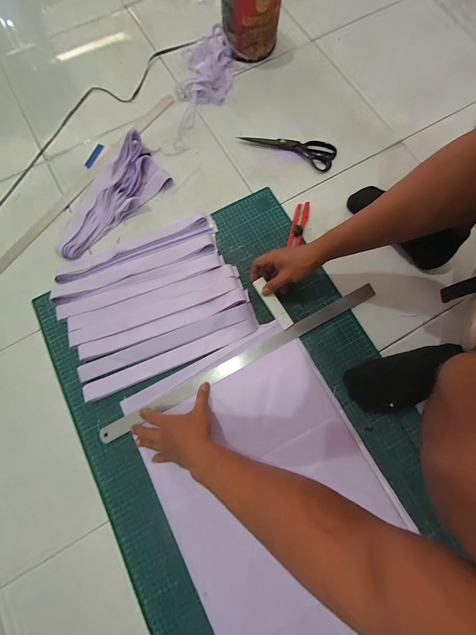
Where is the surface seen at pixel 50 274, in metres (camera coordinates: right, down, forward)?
(-0.411, -0.095, 0.496)

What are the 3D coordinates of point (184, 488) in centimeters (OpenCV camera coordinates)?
(-9.6, 30.7, 40.8)

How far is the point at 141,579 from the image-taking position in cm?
39.4

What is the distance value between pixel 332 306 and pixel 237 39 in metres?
0.717

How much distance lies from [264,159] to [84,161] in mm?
443

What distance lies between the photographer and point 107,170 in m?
0.550

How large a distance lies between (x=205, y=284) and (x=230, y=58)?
2.075 feet

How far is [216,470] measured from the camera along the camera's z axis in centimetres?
29.6

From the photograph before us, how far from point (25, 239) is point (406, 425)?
2.939 feet

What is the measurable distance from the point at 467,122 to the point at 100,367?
1.019 metres

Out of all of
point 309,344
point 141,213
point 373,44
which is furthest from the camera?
point 373,44

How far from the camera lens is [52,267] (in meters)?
0.495

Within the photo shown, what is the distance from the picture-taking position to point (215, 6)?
661mm

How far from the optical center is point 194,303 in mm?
477

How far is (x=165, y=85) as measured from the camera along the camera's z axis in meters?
0.592

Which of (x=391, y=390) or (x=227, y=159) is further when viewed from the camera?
(x=227, y=159)

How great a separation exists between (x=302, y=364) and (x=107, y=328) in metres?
0.406

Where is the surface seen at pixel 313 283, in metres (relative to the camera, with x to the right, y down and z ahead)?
(0.165, -0.074, 0.497)

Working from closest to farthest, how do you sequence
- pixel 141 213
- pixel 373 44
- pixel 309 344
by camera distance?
pixel 309 344 < pixel 141 213 < pixel 373 44

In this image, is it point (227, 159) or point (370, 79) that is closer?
point (227, 159)

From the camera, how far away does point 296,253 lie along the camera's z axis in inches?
16.17

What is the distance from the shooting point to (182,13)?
63.5 cm

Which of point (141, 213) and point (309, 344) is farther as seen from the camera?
point (141, 213)
